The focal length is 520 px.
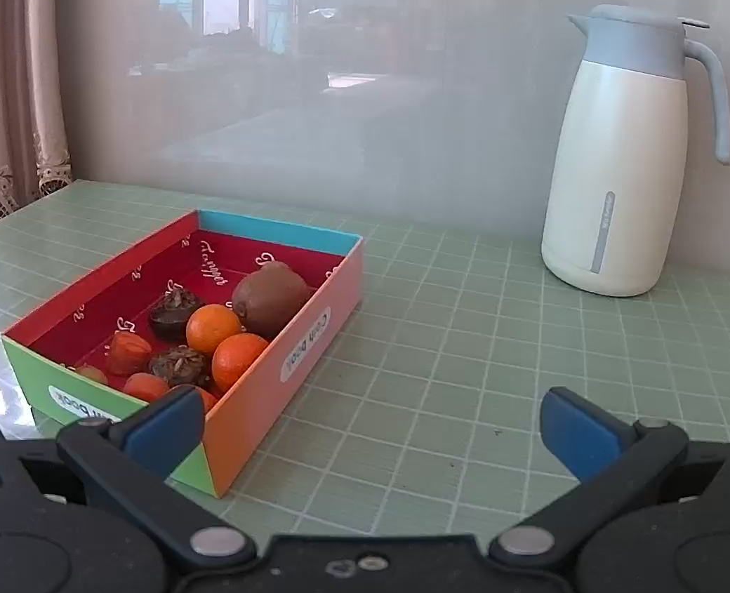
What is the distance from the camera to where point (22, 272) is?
17.65 inches

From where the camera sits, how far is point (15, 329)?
27.7 centimetres

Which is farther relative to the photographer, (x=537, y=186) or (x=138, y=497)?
(x=537, y=186)

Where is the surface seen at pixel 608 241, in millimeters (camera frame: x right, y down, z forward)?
(213, -47, 422)

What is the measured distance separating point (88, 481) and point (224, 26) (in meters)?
0.643

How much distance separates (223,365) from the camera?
305 millimetres

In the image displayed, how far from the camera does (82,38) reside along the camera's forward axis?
2.132ft

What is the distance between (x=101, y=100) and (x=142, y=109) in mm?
89

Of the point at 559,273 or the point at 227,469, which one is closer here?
the point at 227,469

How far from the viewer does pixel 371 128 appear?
0.583m

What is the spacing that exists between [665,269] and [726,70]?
23.0 cm

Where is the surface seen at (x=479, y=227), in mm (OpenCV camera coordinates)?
(132, -79, 593)

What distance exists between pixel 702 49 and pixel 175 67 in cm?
62.3

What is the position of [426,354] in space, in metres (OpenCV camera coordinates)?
(0.044, 0.042, 0.375)

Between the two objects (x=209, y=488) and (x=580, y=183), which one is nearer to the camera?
(x=209, y=488)

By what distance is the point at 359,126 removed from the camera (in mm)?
587

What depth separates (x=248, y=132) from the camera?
0.636m

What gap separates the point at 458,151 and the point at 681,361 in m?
0.330

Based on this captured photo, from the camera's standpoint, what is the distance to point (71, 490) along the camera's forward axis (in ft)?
0.252

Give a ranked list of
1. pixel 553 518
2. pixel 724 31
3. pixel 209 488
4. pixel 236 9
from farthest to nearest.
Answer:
1. pixel 236 9
2. pixel 724 31
3. pixel 209 488
4. pixel 553 518

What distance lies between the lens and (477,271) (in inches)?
19.30

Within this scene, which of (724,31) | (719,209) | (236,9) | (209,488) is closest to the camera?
(209,488)

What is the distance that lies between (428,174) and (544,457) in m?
0.383
